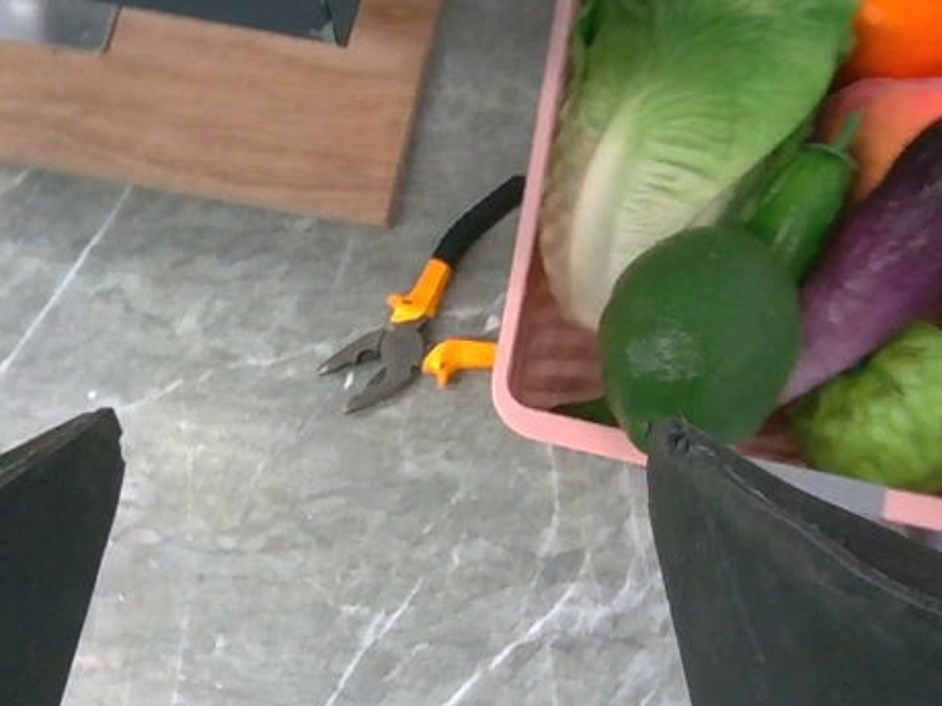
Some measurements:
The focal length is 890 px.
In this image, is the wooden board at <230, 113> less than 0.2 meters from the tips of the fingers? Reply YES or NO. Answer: NO
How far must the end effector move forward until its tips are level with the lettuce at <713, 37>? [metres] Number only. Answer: 0.221
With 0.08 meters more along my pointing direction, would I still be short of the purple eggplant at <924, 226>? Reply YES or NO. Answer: YES
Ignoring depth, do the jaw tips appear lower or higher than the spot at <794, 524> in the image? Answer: higher
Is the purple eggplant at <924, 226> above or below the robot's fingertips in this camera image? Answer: above
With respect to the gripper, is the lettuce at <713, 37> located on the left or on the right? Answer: right
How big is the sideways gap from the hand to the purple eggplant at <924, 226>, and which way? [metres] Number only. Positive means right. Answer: +0.191
